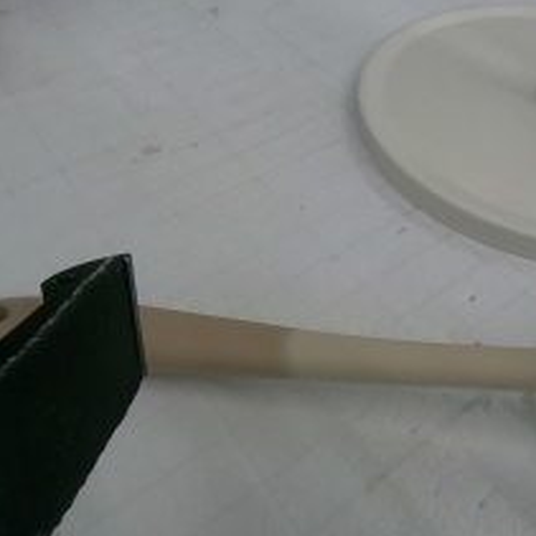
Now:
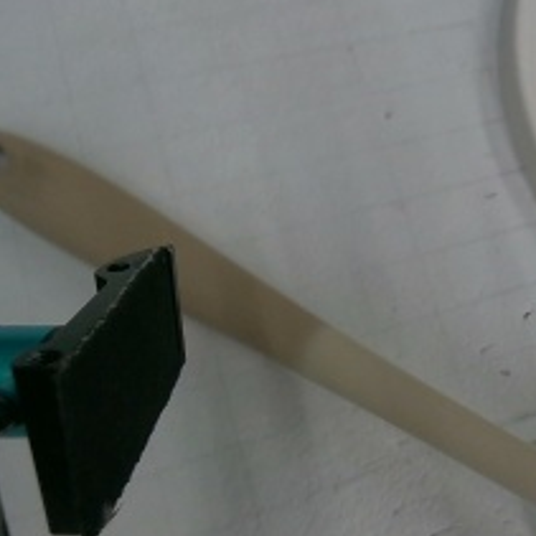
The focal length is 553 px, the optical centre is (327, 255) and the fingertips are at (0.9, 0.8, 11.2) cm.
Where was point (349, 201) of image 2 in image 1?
[294, 269]
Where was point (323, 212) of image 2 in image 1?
[276, 281]
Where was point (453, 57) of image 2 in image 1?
[334, 161]
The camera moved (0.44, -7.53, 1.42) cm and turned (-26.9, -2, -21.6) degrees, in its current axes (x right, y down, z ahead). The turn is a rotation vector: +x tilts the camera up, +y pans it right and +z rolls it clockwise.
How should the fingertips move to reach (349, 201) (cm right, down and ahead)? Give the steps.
Match in image 1: (294, 269)
Lens distortion: small
With the camera's turn undone = (294, 269) rotated by (26.9, 2, 21.6) degrees = (360, -13)
Disparity in y = -13 - 201 = -214 px
Pixels from centre = -13 - 255 = -268 px
Depth = (focal length * move down - pixels from centre * move ahead) / disparity = (553 * (-7.53) - (-268) * 1.42) / (-214) = (-4164.09 - (-380.56)) / (-214) = -3783.53 / (-214) = 17.7 cm
Right of the camera = (x - centre x) * depth / focal length = (349 - 327) * 17.7 / 553 = 0.7 cm
Down from the camera = (y - centre y) * depth / focal length = (201 - 255) * 17.7 / 553 = -1.7 cm
Offset = (right, down, depth) - fingertips = (0.7, -1.7, 17.7) - (0.9, 0.8, 11.2) = (-0.2, -2.5, 6.5) cm
Between the fingers? no
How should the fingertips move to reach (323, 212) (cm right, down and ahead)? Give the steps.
Match in image 1: (276, 281)
Lens distortion: small
With the camera's turn undone = (276, 281) rotated by (26.9, 2, 21.6) degrees = (337, -7)
Disparity in y = -7 - 212 = -219 px
Pixels from centre = -7 - 255 = -262 px
Depth = (focal length * move down - pixels from centre * move ahead) / disparity = (553 * (-7.53) - (-262) * 1.42) / (-219) = (-4164.09 - (-372.04)) / (-219) = -3792.05 / (-219) = 17.3 cm
Right of the camera = (x - centre x) * depth / focal length = (323 - 327) * 17.3 / 553 = -0.1 cm
Down from the camera = (y - centre y) * depth / focal length = (212 - 255) * 17.3 / 553 = -1.3 cm
Offset = (right, down, depth) - fingertips = (-0.1, -1.3, 17.3) - (0.9, 0.8, 11.2) = (-1.0, -2.1, 6.1) cm
Between the fingers? no
